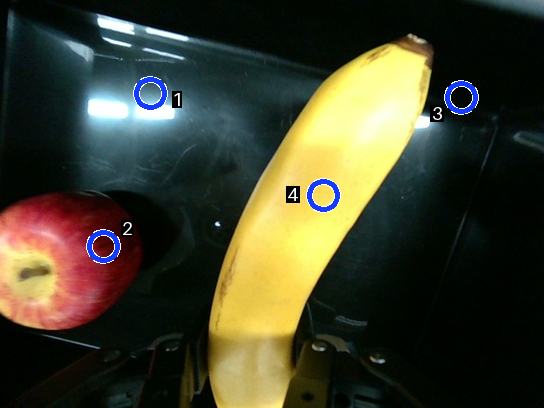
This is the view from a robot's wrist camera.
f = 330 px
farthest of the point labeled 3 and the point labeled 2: point labeled 3
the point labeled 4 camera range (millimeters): 108
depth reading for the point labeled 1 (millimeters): 200
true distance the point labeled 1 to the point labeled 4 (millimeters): 146
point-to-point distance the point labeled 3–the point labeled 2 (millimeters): 208
